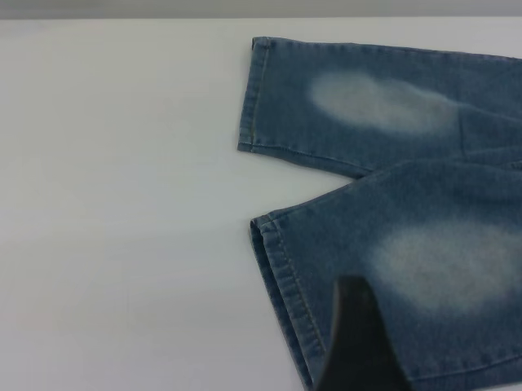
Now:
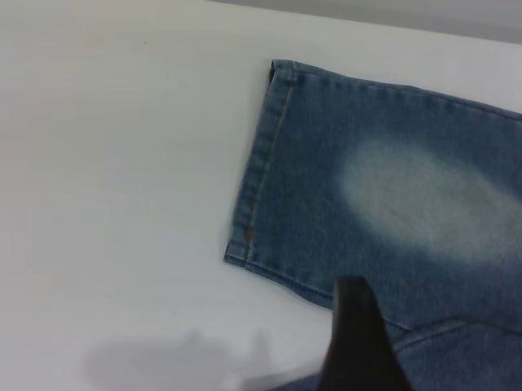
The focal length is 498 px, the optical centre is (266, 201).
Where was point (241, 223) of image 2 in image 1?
[245, 126]
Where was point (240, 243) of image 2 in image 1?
[246, 135]
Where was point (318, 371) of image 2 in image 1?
[313, 199]
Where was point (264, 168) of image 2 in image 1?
[257, 96]
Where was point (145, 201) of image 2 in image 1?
[177, 119]
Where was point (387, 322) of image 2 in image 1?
[357, 168]
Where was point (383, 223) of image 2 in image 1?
[345, 116]
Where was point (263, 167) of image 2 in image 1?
[255, 95]
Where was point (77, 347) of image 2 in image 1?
[144, 197]
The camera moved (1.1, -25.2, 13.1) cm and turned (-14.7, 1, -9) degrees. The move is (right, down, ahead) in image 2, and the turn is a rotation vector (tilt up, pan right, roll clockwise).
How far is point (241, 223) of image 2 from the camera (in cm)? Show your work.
In image 1: (245, 126)
Lens distortion: small
With the camera's turn undone = (245, 126) rotated by (14.7, -1, 9) degrees = (258, -16)
Shift in y = -16 - 223 = -239 px
Pixels from centre = -16 - 201 = -217 px
Depth = (focal length × move down - pixels from centre × move ahead) / shift = (498 × (-25.2) - (-217) × 13.1) / (-239) = (-12549.6 - (-2842.7)) / (-239) = -9706.9 / (-239) = 40.6 cm
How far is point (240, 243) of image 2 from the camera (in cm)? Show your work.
In image 1: (246, 135)
Lens distortion: small
With the camera's turn undone = (246, 135) rotated by (14.7, -1, 9) degrees = (257, -6)
Shift in y = -6 - 243 = -249 px
Pixels from centre = -6 - 201 = -207 px
Depth = (focal length × move down - pixels from centre × move ahead) / shift = (498 × (-25.2) - (-207) × 13.1) / (-249) = (-12549.6 - (-2711.7)) / (-249) = -9837.9 / (-249) = 39.5 cm
